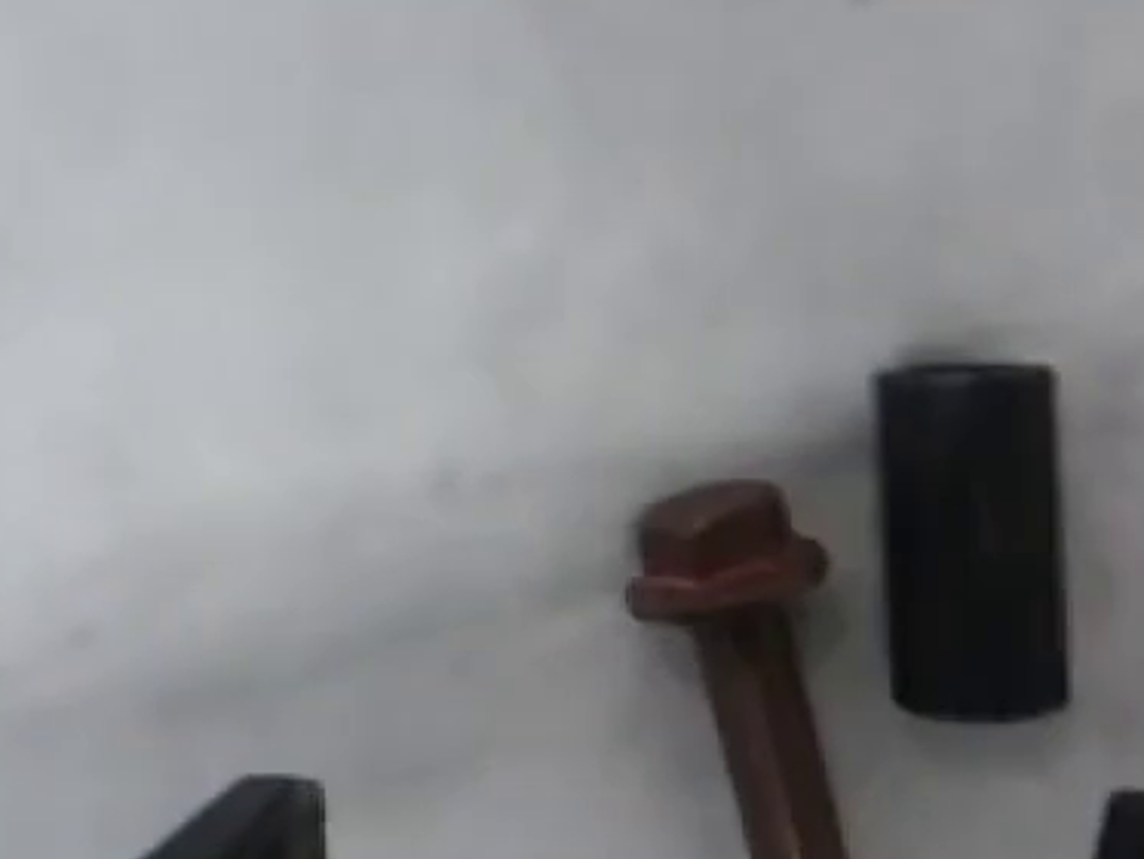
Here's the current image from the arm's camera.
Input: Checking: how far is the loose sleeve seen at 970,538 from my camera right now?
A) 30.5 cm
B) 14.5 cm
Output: B
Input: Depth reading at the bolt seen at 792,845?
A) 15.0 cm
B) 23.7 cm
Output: A
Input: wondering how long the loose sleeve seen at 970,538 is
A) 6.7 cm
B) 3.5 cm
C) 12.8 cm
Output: B
